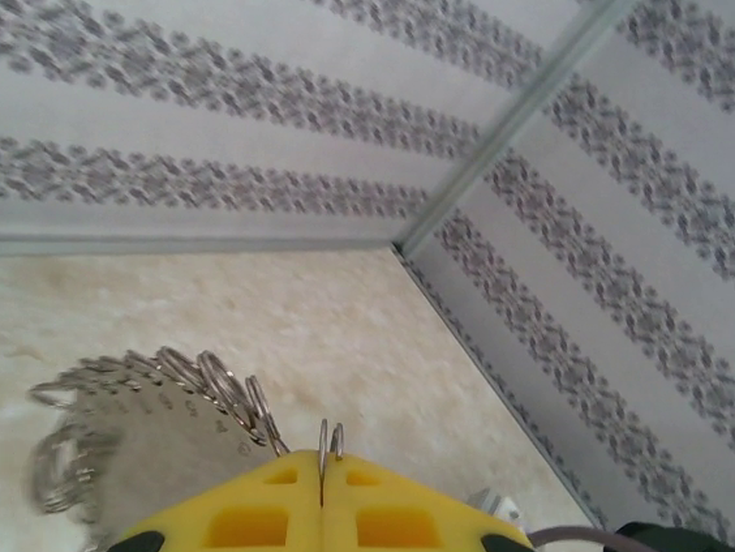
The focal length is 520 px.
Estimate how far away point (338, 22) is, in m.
0.53
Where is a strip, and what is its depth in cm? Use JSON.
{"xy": [663, 483], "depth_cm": 69.3}
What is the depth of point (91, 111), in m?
0.47
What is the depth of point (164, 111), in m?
0.51
